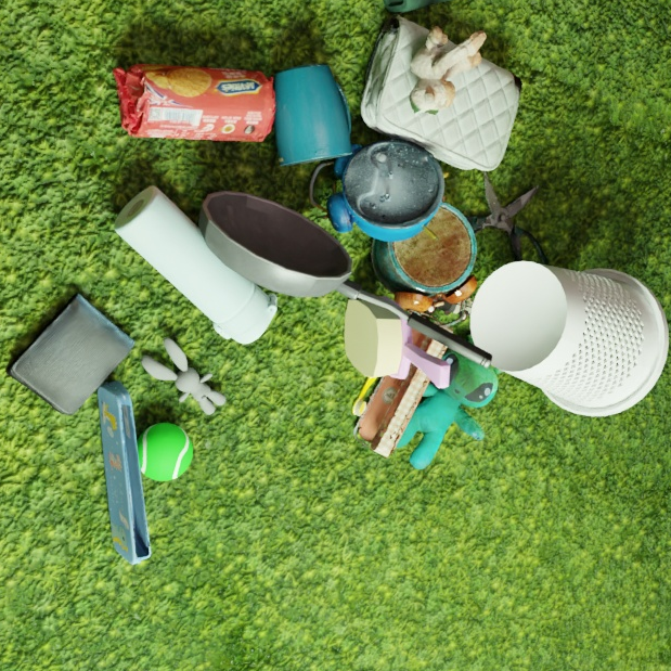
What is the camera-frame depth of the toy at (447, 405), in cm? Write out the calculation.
Edges: (472, 360), (415, 469)
Actual size parallel to the image plane ≈ 16.0 cm
Size in pixels = √((472 - 415)² + (469 - 360)²) = 123 px
Focal length ≈ 990 px
Distance = focal length × actual size / size in pixels = 990 × 16.0 / 123 = 128.8 cm
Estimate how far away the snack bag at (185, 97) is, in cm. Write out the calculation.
Edges: (119, 99), (276, 106)
Actual size parallel to the image plane ≈ 16.7 cm
Size in pixels = √((276 - 119)² + (106 - 99)²) = 157 px
Distance = focal length × actual size / size in pixels = 990 × 16.7 / 157 = 105.3 cm
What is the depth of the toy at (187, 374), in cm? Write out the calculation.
Edges: (145, 356), (212, 414)
Actual size parallel to the image plane ≈ 10.3 cm
Size in pixels = √((212 - 145)² + (414 - 356)²) = 89 px
Distance = focal length × actual size / size in pixels = 990 × 10.3 / 89 = 114.6 cm
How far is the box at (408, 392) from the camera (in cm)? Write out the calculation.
Edges: (430, 338), (371, 448)
Actual size parallel to the image plane ≈ 15.8 cm
Size in pixels = √((430 - 371)² + (448 - 338)²) = 125 px
Distance = focal length × actual size / size in pixels = 990 × 15.8 / 125 = 125.1 cm
